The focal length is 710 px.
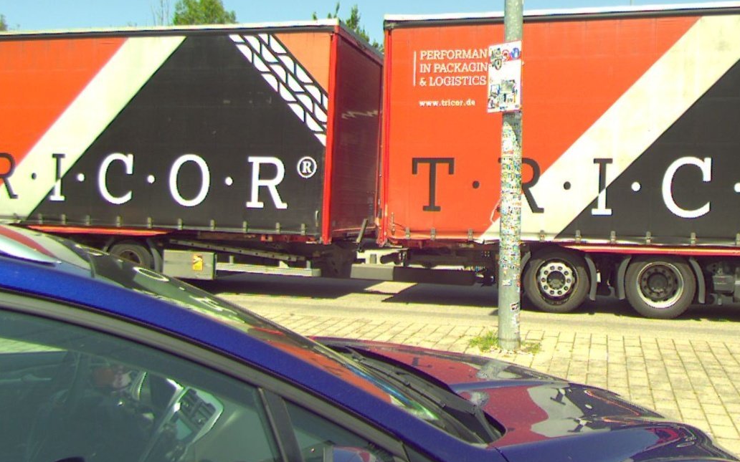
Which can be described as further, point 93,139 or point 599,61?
point 93,139

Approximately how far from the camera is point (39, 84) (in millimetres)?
11748

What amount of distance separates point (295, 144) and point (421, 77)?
2.11m

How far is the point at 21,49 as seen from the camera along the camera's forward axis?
1181cm

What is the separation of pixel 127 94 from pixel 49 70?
145 centimetres

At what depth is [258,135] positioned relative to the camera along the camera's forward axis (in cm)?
1063

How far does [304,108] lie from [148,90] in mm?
2410

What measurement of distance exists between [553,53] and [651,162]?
192 centimetres

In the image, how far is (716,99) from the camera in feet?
28.8

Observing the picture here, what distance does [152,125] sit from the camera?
11.2 metres

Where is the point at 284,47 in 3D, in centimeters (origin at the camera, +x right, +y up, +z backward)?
(-125, 260, -1047)

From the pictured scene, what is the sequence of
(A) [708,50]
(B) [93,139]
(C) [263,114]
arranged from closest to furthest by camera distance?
(A) [708,50] → (C) [263,114] → (B) [93,139]

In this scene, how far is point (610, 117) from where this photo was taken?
9148mm

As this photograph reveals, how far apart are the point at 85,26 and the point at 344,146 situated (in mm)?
4735

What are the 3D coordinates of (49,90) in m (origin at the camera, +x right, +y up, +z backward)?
(-5.13, 2.17, -11.66)

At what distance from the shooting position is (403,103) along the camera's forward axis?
32.6ft

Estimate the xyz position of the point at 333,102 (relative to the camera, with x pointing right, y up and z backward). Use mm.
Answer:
(-605, 2069, -11882)

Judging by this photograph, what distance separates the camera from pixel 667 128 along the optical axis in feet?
29.3

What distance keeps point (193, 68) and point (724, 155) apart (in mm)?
7650

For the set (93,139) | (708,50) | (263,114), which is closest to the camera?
(708,50)

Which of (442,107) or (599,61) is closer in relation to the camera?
(599,61)

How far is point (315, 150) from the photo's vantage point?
1123 centimetres
